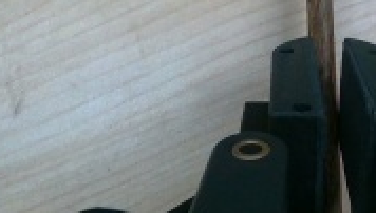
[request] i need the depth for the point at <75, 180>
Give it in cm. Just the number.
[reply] 13.7
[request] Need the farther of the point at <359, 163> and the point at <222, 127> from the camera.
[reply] point at <222, 127>
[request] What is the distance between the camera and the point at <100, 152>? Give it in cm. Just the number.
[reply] 13.8
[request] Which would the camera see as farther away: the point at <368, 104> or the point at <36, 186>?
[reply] point at <36, 186>
